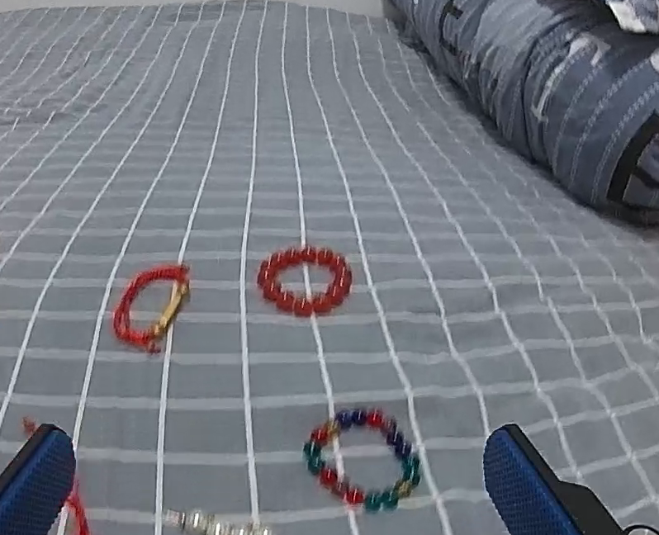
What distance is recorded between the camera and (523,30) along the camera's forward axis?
651 millimetres

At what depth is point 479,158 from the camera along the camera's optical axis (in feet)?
2.242

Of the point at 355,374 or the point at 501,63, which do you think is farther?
the point at 501,63

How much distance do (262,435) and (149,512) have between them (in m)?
0.078

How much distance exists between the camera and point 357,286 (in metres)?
0.394

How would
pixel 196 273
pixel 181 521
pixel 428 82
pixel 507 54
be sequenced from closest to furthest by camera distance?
pixel 181 521 → pixel 196 273 → pixel 507 54 → pixel 428 82

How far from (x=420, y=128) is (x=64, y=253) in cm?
54.8

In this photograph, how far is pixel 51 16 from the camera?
0.978 meters

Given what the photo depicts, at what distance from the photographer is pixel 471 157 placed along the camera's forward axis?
68.5 cm

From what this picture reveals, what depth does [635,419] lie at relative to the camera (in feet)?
0.999

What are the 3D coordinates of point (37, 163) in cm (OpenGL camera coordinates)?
(-33.4, 12.4, -51.2)

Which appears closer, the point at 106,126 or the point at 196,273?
the point at 196,273

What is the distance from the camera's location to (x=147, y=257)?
38.8 centimetres

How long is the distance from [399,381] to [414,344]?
0.038 meters

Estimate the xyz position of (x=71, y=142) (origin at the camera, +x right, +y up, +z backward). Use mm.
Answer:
(-321, 162, -569)

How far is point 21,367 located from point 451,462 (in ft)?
0.890

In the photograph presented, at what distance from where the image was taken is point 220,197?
0.484 m

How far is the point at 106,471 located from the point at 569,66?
0.642 meters

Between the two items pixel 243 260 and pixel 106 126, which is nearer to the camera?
pixel 243 260

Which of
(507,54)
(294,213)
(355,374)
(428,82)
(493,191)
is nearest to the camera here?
(355,374)

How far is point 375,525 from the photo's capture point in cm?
23.8

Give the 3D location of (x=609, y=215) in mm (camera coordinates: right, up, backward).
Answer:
(359, 69, -582)

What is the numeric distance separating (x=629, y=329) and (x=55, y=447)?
0.431m
